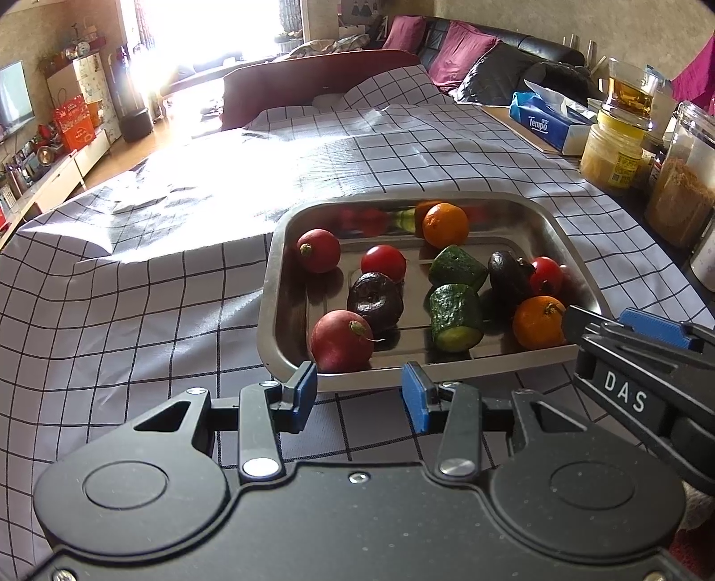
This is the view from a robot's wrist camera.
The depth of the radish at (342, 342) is 18.9 cm.
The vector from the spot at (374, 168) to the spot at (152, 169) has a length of 37.9 cm.
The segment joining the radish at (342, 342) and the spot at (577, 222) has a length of 30.3 cm.
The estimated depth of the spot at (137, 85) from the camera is 264.3 cm.
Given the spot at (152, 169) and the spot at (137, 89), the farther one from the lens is the spot at (137, 89).
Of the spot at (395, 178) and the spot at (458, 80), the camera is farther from the spot at (458, 80).
